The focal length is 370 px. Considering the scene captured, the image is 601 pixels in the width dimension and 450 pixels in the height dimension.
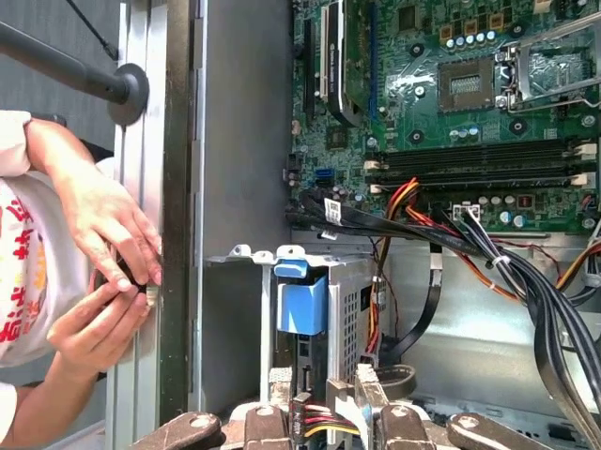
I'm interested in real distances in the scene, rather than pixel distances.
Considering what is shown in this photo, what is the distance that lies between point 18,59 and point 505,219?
1.652 feet

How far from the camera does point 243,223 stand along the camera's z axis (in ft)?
0.955

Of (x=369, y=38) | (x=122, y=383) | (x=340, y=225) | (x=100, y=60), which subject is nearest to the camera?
(x=340, y=225)

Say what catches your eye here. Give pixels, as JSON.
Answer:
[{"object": "disk wire", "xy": [324, 429]}]

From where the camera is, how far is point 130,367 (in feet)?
1.612

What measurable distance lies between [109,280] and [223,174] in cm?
24.0

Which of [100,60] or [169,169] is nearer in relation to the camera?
[169,169]

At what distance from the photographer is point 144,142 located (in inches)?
19.12

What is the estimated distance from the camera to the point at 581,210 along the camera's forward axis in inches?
10.25

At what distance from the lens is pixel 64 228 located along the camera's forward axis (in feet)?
2.107

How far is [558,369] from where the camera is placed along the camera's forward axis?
180 mm

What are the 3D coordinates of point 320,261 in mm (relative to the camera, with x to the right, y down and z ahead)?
(13, 18, 213)

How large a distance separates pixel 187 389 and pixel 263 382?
4.8cm

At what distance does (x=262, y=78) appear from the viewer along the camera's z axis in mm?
317

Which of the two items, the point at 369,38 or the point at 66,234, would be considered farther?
the point at 66,234

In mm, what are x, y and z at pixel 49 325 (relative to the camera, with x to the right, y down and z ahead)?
(-438, 170, 647)

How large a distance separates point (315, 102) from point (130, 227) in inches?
10.54

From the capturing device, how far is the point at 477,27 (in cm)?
29.1
